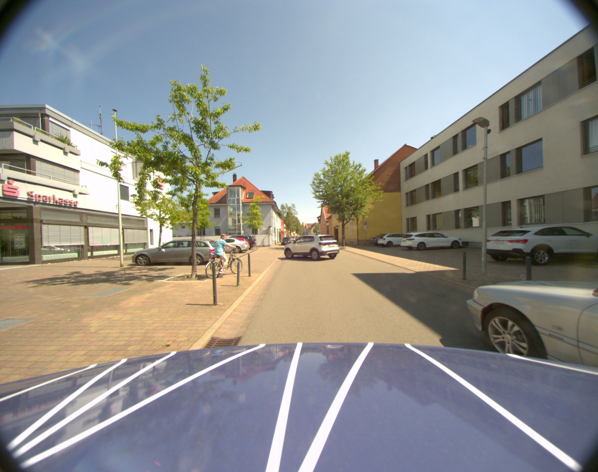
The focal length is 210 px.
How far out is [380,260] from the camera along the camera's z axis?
12537 mm

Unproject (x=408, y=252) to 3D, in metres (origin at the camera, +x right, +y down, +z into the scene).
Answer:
(8.61, 1.10, 16.64)

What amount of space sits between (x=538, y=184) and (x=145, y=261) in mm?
22491

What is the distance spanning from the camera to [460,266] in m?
9.59

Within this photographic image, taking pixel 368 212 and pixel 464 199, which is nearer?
pixel 464 199

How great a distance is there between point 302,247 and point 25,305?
10.8m

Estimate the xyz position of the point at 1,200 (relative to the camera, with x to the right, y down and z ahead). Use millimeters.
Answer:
(-14516, -1815, 10202)

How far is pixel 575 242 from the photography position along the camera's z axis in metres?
8.21

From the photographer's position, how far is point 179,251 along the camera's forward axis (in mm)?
11564

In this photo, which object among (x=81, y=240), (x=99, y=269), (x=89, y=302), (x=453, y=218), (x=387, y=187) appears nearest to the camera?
(x=89, y=302)

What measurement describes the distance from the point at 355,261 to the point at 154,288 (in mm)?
10050

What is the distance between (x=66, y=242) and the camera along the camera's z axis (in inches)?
511

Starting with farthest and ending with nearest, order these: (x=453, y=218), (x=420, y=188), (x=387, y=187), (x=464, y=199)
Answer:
(x=387, y=187), (x=420, y=188), (x=453, y=218), (x=464, y=199)

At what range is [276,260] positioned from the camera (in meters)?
14.2

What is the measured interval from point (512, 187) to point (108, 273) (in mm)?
23471

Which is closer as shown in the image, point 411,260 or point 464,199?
point 411,260

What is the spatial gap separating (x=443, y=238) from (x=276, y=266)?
1365 cm

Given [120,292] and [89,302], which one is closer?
[89,302]

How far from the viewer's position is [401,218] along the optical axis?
2808 centimetres

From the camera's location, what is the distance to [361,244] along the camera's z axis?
2824cm

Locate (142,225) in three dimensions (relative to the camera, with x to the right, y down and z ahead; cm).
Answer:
(-1503, -123, 2002)

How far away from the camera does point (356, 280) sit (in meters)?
7.45

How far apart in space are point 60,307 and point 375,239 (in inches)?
947
